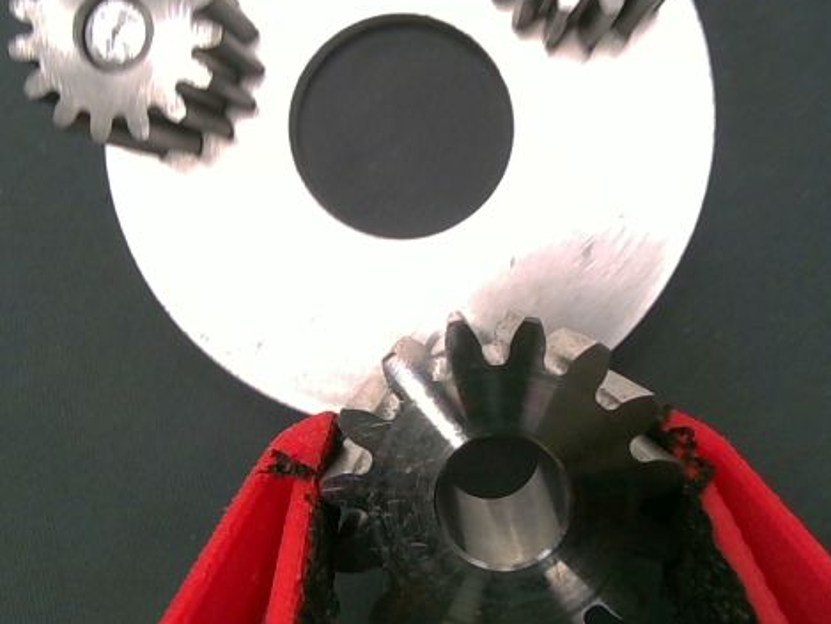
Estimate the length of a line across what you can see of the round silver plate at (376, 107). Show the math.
Real size ≈ 14.1 cm
Edges: (108, 169), (702, 32)
Size in the image = √((702 − 108)² + (169 − 32)²) = 610 px
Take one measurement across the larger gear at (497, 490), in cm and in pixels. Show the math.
Real size ≈ 4.1 cm
Edges: (369, 383), (640, 609)
Size in the image = √((640 − 369)² + (609 − 383)²) = 353 px
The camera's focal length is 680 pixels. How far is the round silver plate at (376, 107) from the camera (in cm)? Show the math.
Depth = focal length × real size ÷ size in the image = 680 × 14.1 ÷ 610 = 15.7 cm
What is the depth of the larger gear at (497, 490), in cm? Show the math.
Depth = focal length × real size ÷ size in the image = 680 × 4.1 ÷ 353 = 7.9 cm
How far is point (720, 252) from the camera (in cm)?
16.2
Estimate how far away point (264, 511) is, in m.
0.076
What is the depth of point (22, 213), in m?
0.169
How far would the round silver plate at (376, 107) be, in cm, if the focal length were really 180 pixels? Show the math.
Depth = focal length × real size ÷ size in the image = 180 × 14.1 ÷ 610 = 4.2 cm
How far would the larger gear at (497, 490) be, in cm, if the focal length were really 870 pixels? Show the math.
Depth = focal length × real size ÷ size in the image = 870 × 4.1 ÷ 353 = 10.1 cm
